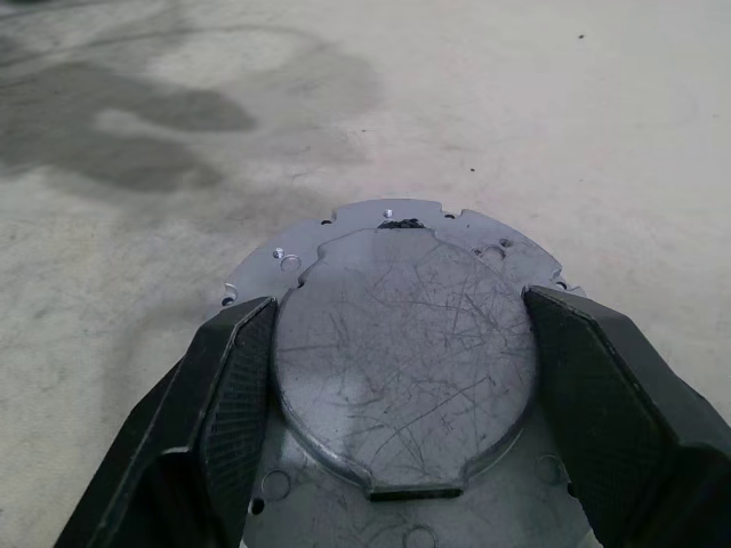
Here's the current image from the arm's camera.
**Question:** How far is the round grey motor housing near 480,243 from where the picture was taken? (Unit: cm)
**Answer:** 11.6cm

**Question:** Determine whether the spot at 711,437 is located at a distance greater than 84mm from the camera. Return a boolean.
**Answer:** False

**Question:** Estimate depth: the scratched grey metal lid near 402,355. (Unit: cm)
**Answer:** 9.3cm

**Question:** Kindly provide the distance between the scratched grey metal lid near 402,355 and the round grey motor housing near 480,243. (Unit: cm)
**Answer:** 4.1cm

